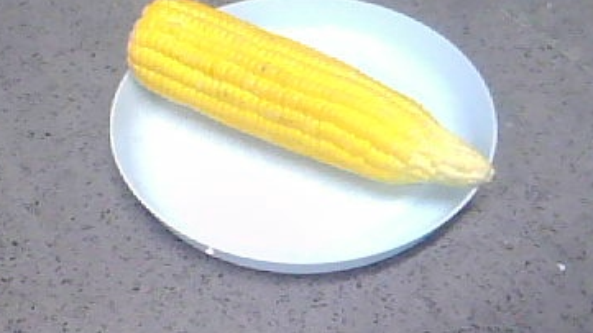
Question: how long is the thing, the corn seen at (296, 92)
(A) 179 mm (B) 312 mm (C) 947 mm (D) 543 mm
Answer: (A) 179 mm

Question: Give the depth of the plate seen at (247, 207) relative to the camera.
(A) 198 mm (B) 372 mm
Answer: (B) 372 mm

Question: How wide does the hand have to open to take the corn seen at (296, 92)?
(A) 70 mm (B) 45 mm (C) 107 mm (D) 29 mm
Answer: (B) 45 mm

